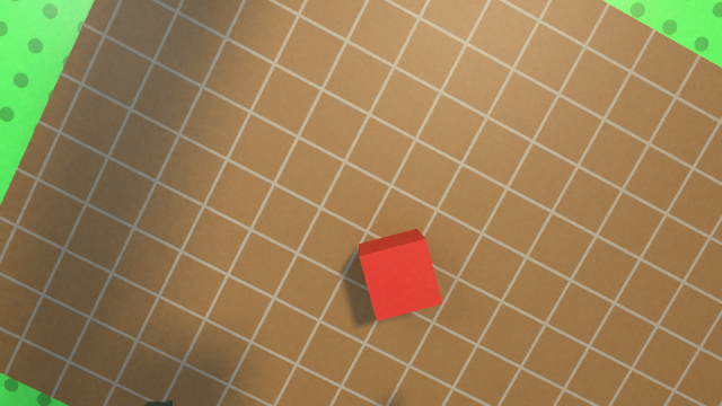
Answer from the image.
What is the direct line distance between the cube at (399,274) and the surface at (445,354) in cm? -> 6.5
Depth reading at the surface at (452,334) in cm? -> 23.5
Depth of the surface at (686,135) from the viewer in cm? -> 22.8
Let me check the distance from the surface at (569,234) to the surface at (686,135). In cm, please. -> 7.7
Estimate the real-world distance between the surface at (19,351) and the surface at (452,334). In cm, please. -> 22.6
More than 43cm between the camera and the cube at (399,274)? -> no
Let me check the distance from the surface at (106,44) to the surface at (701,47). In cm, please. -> 29.5
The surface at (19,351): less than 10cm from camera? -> no
